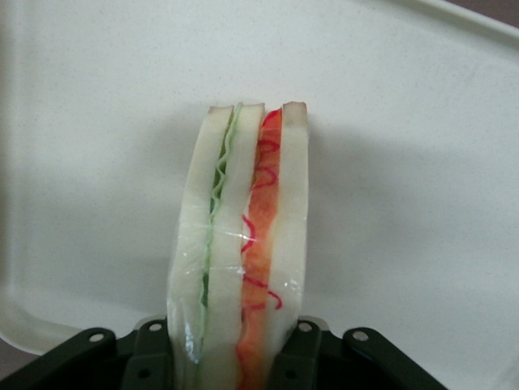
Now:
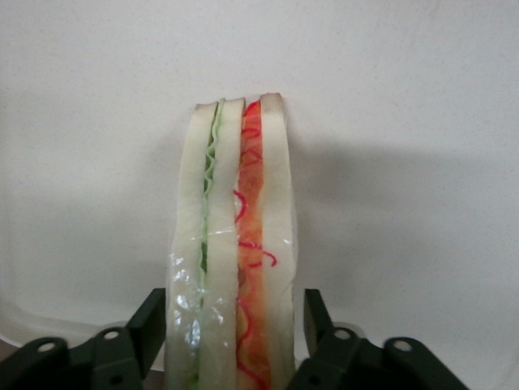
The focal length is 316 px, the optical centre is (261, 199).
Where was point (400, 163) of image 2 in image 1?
[419, 212]
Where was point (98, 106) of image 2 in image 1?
[134, 129]
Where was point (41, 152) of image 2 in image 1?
[70, 167]
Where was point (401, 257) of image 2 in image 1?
[406, 296]
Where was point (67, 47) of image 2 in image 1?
[111, 69]
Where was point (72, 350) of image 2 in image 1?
on the gripper
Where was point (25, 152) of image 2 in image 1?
[53, 165]
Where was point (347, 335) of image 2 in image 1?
on the gripper
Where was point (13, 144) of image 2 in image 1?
[41, 156]
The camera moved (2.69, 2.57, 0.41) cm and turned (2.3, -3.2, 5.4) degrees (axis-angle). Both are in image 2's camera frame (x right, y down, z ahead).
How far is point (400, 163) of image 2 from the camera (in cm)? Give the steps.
In image 1: (419, 212)
Lens distortion: small
Corrected for the turn = (419, 212) rotated by (-2.3, 3.2, -5.4) degrees = (443, 209)
Shift in y = 209 − 163 = 46 px
Pixels from centre = 209 − 199 = 10 px
Depth = (focal length × move down − pixels from centre × move ahead) / shift = (316 × 2.57 − 10 × 0.41) / 46 = (812.12 − 4.1) / 46 = 808.02 / 46 = 17.6 cm
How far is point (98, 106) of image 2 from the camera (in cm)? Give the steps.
In image 1: (134, 129)
Lens distortion: small
Corrected for the turn = (134, 129) rotated by (-2.3, 3.2, -5.4) degrees = (150, 155)
Shift in x = 150 − 98 = 52 px
Pixels from centre = 150 − 261 = -111 px
Depth = (focal length × move right − pixels from centre × move ahead) / shift = (316 × 2.69 − (-111) × 0.41) / 52 = (850.04 − (-45.51)) / 52 = 895.55 / 52 = 17.2 cm
